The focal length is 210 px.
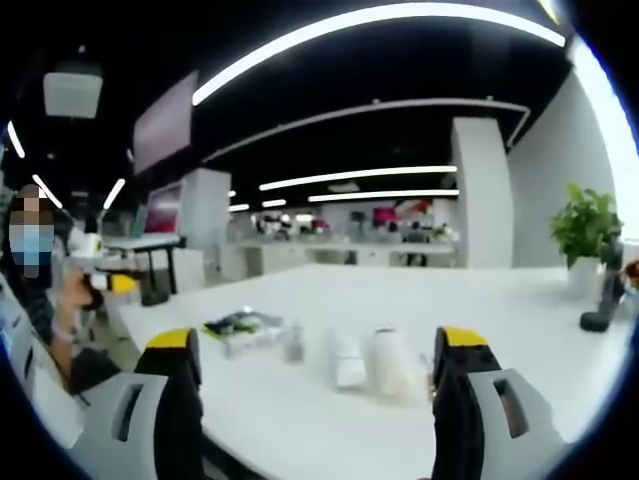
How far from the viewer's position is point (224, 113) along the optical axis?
109.19 inches

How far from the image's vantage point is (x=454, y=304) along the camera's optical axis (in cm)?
49.4

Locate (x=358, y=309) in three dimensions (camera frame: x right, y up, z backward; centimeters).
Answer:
(10.9, -18.6, -53.3)

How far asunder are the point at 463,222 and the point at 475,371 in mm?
2968

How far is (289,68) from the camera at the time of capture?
1.91m

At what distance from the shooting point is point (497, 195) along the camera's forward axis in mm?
1913

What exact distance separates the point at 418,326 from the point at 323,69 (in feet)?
8.69

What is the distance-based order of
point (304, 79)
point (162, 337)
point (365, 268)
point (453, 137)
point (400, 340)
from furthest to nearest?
point (453, 137) > point (304, 79) > point (365, 268) > point (400, 340) > point (162, 337)

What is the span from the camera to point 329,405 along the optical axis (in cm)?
19.6

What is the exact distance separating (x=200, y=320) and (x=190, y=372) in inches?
17.87

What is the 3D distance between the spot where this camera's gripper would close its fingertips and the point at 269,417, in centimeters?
16.4

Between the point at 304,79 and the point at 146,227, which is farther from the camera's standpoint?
the point at 304,79

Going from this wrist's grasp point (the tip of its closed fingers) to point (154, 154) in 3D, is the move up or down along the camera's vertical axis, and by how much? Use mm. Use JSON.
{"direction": "up", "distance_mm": 442}

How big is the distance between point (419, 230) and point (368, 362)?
169.18 inches

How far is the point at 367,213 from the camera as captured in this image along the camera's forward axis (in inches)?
207.08

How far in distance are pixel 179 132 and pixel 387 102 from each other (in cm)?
251.7

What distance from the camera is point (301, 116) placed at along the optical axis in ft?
9.36

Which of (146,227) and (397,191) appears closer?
(146,227)

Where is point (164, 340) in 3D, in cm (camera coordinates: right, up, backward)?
(-7.4, -4.9, -7.4)

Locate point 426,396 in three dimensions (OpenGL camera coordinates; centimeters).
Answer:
(13.7, -19.8, -18.5)

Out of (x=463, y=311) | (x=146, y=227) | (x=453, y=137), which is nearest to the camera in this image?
(x=463, y=311)

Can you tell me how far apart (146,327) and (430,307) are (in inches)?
28.10

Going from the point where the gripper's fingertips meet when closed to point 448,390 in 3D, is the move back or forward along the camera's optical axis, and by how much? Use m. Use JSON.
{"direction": "back", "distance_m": 0.072}

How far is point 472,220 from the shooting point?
212.2 centimetres

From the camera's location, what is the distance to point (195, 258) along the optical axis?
1.97 m

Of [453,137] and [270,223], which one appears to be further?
[270,223]

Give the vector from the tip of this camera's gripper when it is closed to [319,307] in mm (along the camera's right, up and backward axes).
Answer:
(-8, -132, -433)
